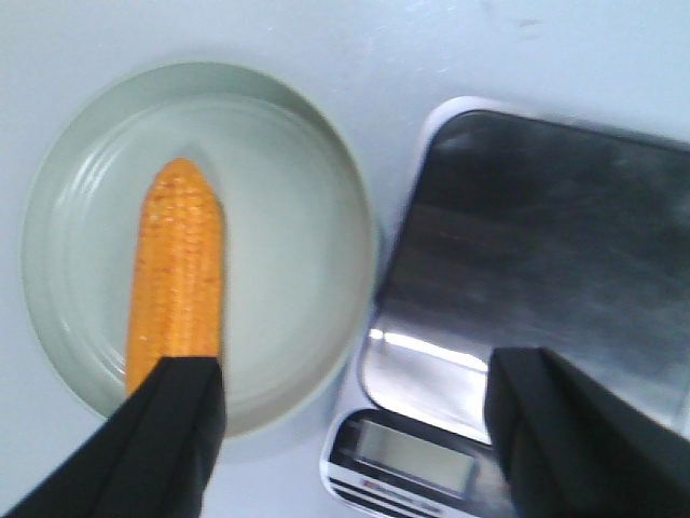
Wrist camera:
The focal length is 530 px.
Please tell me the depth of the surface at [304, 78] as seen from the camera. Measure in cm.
28.0 centimetres or so.

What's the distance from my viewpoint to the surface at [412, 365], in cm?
23.9 centimetres.

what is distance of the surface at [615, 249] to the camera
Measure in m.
I'd estimate 0.220 metres.

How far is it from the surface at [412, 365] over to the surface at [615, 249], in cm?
Around 9.8 centimetres, point to point.

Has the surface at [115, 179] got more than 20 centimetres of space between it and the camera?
yes

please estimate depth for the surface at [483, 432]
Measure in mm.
That's 238 millimetres.

